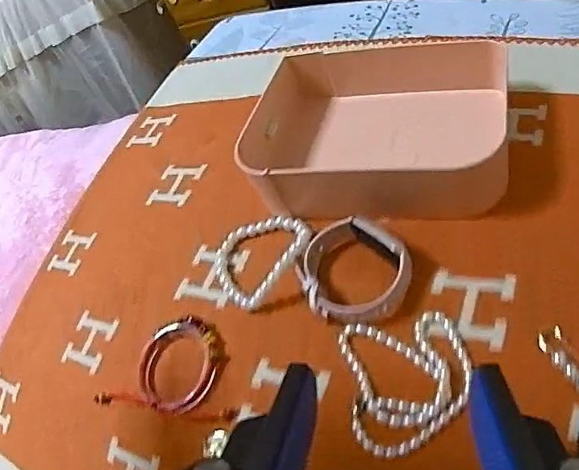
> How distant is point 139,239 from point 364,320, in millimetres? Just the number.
215
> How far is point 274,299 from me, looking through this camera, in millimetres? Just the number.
307
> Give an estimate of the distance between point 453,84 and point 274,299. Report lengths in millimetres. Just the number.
210
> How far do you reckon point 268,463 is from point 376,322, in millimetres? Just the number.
196
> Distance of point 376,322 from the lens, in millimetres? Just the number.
269
